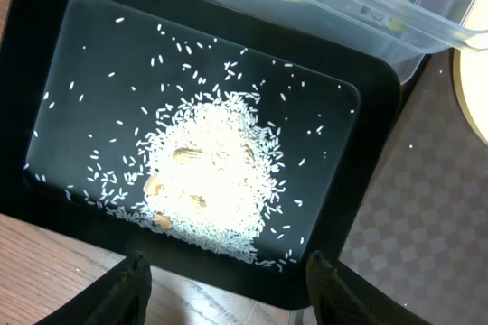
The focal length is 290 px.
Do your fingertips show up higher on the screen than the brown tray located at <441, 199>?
no
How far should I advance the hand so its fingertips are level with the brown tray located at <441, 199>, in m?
about 0.132 m
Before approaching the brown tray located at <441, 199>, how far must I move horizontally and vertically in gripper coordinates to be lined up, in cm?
17.8 cm to the right / 6.0 cm down
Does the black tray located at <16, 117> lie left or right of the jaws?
left
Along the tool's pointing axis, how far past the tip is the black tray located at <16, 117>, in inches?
about 5.9 in
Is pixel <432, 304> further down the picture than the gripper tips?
yes
